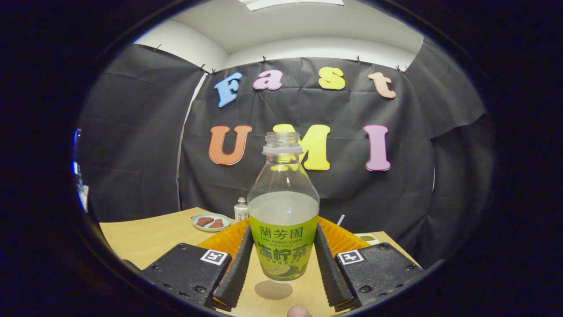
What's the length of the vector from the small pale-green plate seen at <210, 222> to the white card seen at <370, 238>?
I get 30.8 inches.
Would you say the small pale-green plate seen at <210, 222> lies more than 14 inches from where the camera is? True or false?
true
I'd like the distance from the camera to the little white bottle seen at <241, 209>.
The depth is 19.6 inches.
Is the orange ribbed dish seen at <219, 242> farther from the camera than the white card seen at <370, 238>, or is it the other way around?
the white card
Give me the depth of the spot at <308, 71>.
32.4 inches or so.
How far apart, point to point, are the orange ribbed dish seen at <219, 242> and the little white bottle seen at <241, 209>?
About 17.8 inches, straight-line.
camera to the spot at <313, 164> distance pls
Roughly 29.9 inches.
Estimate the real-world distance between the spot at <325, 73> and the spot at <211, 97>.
Straight line: 36.7 inches.
